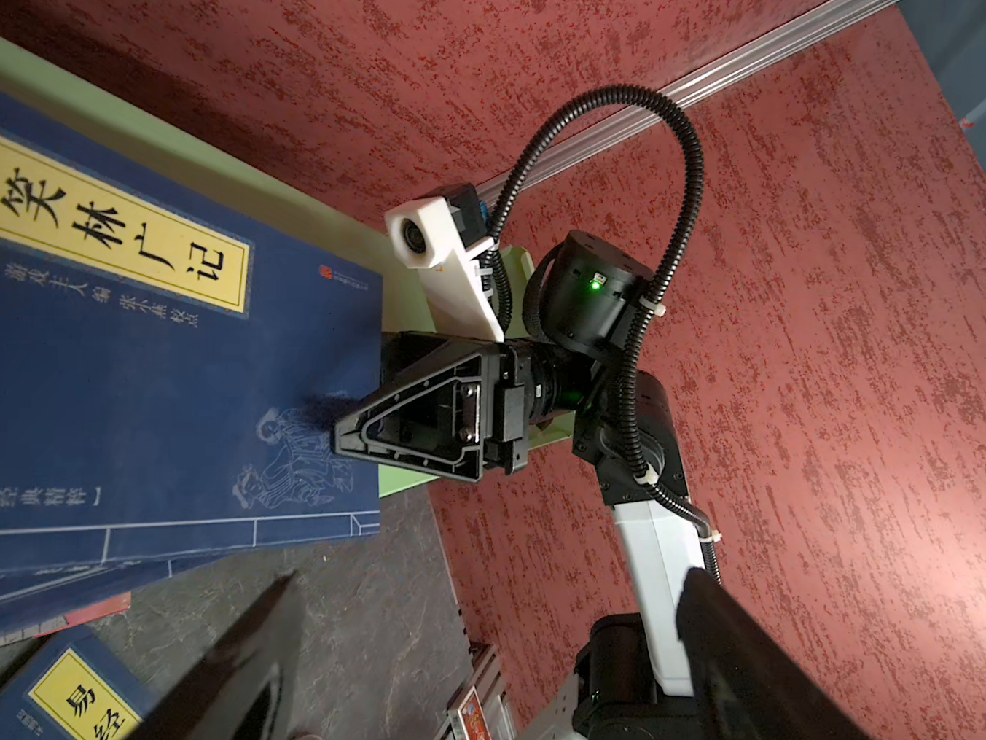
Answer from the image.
Hand placement for shoving the blue book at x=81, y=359 away from the gripper: right or left side of it, from the camera's view?
=> Right
Which side, left or right, should the arm veer to deliberately nudge the blue book?
=> Left
